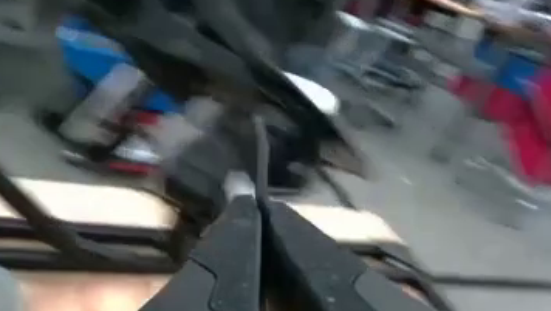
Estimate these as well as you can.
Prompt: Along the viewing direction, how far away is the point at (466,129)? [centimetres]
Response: 367.6

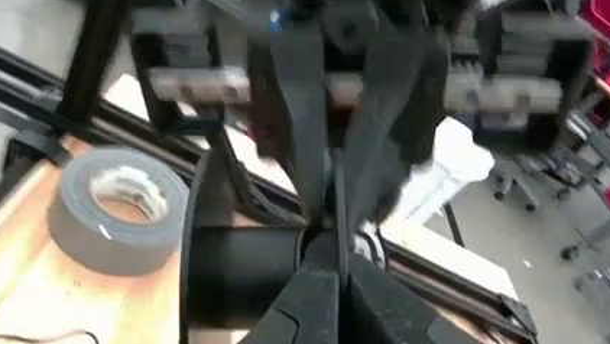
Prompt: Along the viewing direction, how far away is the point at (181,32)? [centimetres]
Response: 19.2

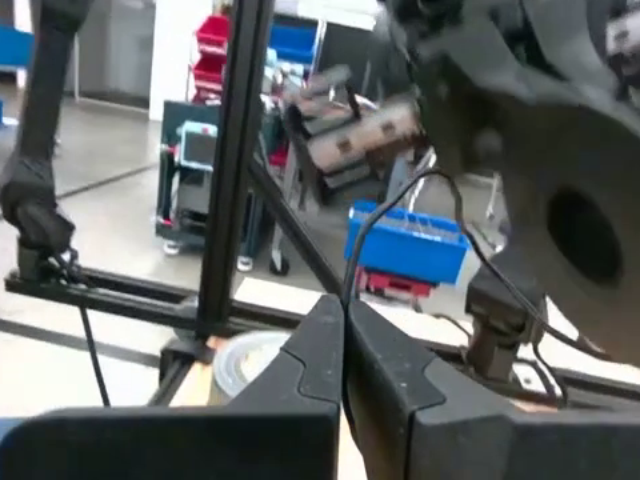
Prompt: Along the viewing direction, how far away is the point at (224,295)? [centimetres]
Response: 52.6

